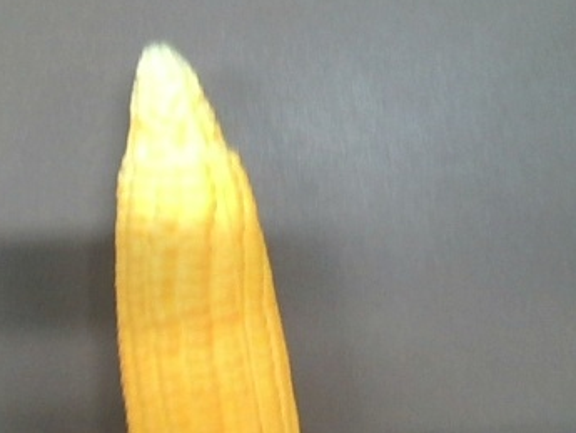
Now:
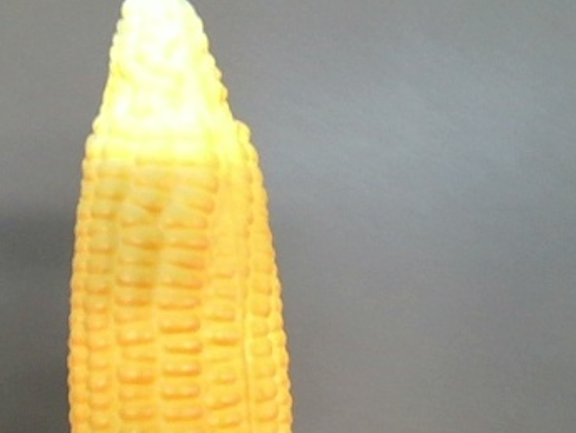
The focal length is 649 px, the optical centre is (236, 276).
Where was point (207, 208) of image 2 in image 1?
moved
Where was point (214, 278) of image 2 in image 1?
moved
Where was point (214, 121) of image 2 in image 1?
moved
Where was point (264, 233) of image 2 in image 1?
moved
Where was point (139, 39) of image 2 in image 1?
moved
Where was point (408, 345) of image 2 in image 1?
out of view
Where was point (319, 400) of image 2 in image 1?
out of view
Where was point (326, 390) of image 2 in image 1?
out of view
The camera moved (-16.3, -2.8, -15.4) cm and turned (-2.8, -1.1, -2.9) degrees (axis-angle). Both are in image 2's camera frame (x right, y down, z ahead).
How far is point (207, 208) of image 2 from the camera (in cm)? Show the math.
In image 1: it moved, so can't triangulate
Depth by eye ≈ 14.3 cm
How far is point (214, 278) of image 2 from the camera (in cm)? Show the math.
In image 1: it moved, so can't triangulate
Depth by eye ≈ 14.4 cm
